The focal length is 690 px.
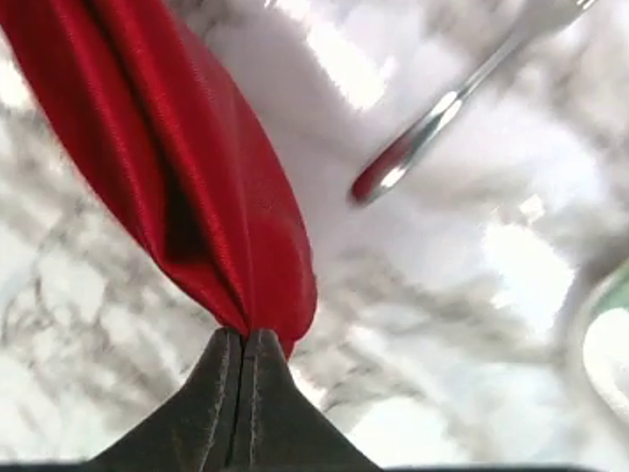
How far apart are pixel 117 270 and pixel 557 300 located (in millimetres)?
216

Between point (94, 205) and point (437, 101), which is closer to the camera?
point (437, 101)

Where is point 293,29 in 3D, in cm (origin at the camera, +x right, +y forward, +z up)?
(-1.0, 32.7, 9.7)

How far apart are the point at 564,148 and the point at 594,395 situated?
0.114 meters

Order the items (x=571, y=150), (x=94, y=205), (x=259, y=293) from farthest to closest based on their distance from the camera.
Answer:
(x=94, y=205) > (x=571, y=150) > (x=259, y=293)

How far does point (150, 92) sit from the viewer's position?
13.9 cm

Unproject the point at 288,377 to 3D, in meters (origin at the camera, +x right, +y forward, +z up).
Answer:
(-0.004, 0.112, -0.023)

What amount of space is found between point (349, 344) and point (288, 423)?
250mm

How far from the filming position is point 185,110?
144 millimetres

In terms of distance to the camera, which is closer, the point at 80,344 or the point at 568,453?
the point at 568,453

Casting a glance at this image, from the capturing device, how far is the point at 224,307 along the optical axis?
15.0 cm

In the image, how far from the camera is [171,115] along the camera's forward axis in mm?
141

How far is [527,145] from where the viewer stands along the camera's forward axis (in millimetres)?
317

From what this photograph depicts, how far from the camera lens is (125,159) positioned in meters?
0.136

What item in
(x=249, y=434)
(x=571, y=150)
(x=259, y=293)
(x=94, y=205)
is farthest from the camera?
(x=94, y=205)

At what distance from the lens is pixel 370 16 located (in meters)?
0.321

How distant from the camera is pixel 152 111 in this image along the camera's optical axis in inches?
5.52

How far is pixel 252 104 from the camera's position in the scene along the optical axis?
334mm

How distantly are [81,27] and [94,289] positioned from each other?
24.5 cm

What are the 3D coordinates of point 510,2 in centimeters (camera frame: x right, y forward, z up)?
(8.6, 31.2, 10.3)

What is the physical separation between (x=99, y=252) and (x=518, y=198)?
0.686ft

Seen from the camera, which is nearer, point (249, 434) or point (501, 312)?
point (249, 434)

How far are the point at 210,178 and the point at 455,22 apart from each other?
0.208 m
